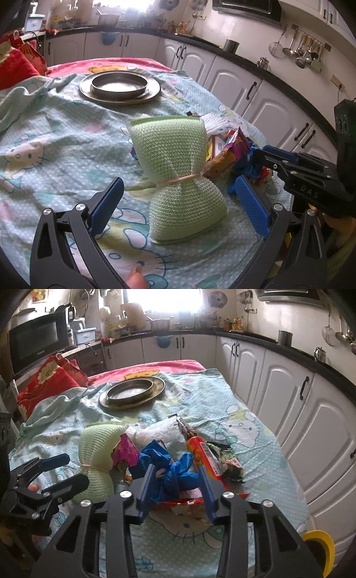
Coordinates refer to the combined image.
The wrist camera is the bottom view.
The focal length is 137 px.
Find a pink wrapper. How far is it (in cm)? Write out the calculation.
Location: (124, 452)
Endpoints: (125, 462), (126, 433)
Size in pixels = √((126 − 125)² + (462 − 433)²) = 29 px
Physical size ≈ 2.9 cm
Distance from the camera = focal length × physical size ÷ size in pixels = 137 × 2.9 ÷ 29 = 13.7 cm
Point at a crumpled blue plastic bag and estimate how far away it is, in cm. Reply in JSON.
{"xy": [172, 473], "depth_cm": 13.1}
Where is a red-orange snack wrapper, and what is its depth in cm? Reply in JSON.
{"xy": [206, 458], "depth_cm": 17.1}
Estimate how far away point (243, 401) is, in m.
1.050
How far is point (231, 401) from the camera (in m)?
0.311
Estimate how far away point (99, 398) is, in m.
0.354
